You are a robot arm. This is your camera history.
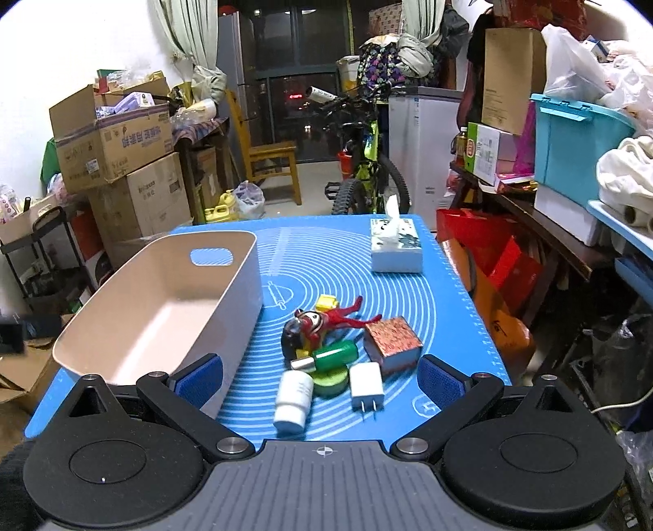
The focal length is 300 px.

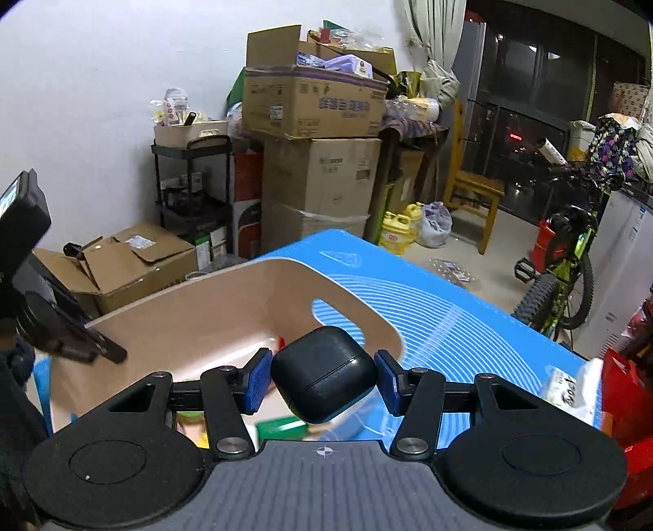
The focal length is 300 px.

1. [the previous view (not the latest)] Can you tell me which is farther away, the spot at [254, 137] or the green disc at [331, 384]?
the spot at [254, 137]
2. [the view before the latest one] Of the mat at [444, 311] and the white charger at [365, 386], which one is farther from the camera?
the mat
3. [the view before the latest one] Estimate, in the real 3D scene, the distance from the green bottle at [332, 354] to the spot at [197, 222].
1351 mm
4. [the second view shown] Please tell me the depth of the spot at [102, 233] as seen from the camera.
1022 mm
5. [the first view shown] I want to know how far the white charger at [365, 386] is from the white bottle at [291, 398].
81 mm
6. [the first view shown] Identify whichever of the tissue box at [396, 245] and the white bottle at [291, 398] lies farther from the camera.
the tissue box
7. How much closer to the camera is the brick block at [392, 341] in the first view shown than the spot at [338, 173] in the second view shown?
674 mm
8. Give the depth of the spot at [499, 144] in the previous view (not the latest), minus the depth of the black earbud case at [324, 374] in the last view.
725 mm
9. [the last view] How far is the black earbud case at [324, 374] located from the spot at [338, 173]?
1001 mm
